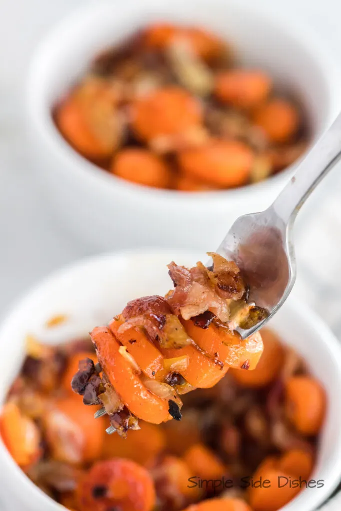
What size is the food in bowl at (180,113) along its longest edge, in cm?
9.3
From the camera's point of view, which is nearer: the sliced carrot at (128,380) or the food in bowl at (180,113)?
sliced carrot
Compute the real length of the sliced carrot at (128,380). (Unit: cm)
2.6
